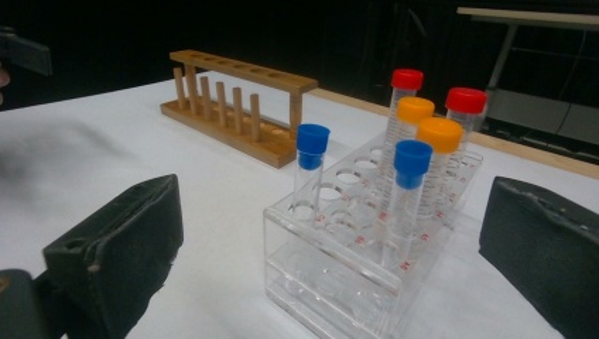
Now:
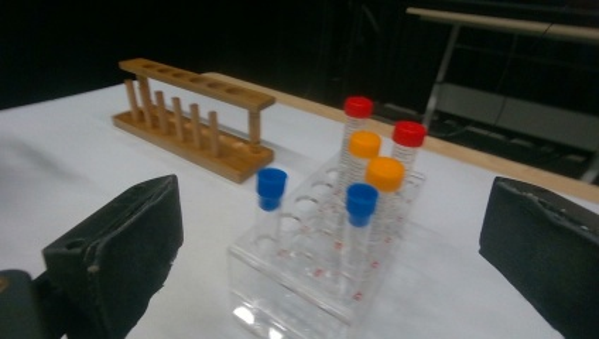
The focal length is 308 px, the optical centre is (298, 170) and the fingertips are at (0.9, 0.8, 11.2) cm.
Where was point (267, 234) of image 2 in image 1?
[306, 201]
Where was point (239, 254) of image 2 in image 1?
[275, 217]
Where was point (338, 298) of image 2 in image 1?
[382, 266]
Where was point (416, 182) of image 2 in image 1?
[471, 163]
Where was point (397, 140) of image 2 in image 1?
[452, 107]
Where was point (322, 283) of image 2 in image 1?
[365, 250]
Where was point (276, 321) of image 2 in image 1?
[312, 293]
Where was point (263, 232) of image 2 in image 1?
[302, 198]
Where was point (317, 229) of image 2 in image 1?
[359, 200]
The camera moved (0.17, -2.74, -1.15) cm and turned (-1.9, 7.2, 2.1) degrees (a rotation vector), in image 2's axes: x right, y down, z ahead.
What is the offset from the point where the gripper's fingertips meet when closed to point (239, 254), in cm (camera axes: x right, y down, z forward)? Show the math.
Match in image 1: (275, 217)
Lens distortion: small
Without the rotation = (275, 217) rotated by (1.9, -7.2, -2.1) degrees = (237, 209)
Shift in y = 209 - 254 = -45 px
Pixels from centre = 209 - 170 = 39 px
Depth = (focal length * move down - pixels from centre * move ahead) / shift = (308 * (-2.74) - 39 * (-1.15)) / (-45) = (-843.92 - (-44.85)) / (-45) = -799.07 / (-45) = 17.8 cm
Right of the camera = (x - centre x) * depth / focal length = (239 - 298) * 17.8 / 308 = -3.4 cm
Down from the camera = (y - centre y) * depth / focal length = (254 - 170) * 17.8 / 308 = 4.9 cm
Offset = (right, down, depth) - fingertips = (-3.4, 4.9, 17.8) - (0.9, 0.8, 11.2) = (-4.3, 4.1, 6.6) cm
Between the fingers? no
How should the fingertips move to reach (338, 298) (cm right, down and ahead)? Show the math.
Match in image 1: (382, 266)
Lens distortion: small
Without the rotation = (382, 266) rotated by (1.9, -7.2, -2.1) degrees = (344, 250)
Shift in y = 250 - 298 = -48 px
Pixels from centre = 250 - 170 = 80 px
Depth = (focal length * move down - pixels from centre * move ahead) / shift = (308 * (-2.74) - 80 * (-1.15)) / (-48) = (-843.92 - (-92)) / (-48) = -751.92 / (-48) = 15.7 cm
Right of the camera = (x - centre x) * depth / focal length = (338 - 298) * 15.7 / 308 = 2.0 cm
Down from the camera = (y - centre y) * depth / focal length = (298 - 170) * 15.7 / 308 = 6.5 cm
Offset = (right, down, depth) - fingertips = (2.0, 6.5, 15.7) - (0.9, 0.8, 11.2) = (1.1, 5.7, 4.5) cm
Between the fingers? no
